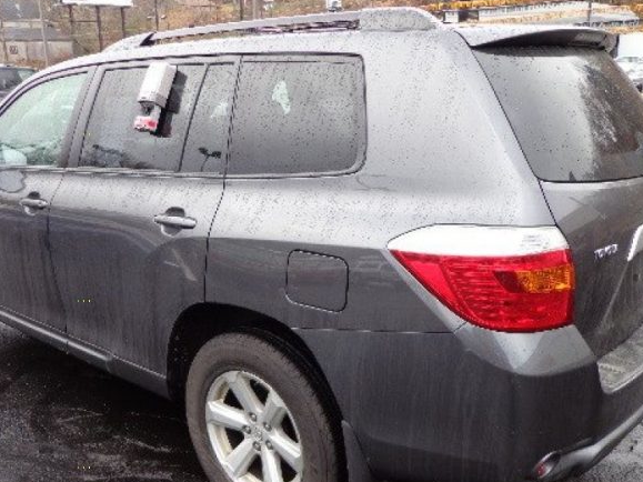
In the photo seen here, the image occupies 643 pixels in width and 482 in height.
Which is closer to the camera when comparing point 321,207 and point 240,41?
point 321,207

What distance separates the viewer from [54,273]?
337 centimetres

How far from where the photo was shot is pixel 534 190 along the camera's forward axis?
210cm

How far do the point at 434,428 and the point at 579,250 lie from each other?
2.24 feet

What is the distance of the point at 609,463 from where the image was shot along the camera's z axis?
3.14 m

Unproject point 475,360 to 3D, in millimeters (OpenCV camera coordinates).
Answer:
(441, 342, 2040)

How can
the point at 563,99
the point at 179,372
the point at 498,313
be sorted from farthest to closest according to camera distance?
the point at 179,372
the point at 563,99
the point at 498,313

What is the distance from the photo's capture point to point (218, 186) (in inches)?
105

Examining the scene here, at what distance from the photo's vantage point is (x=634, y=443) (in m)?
3.30

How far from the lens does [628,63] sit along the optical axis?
1293 inches

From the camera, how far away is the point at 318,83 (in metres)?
2.52

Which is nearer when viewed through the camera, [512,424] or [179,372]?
[512,424]

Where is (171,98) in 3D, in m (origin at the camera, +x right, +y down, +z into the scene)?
(-0.63, -0.60, 2.95)

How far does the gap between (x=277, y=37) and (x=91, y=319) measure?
1533 mm

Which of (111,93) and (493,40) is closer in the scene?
(493,40)

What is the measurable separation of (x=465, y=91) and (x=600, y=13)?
4385 cm

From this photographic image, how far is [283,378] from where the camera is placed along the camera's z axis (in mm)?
2417

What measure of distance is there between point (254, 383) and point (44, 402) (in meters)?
1.69

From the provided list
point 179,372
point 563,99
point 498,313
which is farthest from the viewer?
point 179,372

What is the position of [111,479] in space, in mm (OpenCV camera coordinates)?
(-909, 1031, 3033)

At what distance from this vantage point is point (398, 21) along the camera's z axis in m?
2.44

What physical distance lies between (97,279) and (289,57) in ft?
4.33

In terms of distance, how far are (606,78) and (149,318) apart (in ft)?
6.67
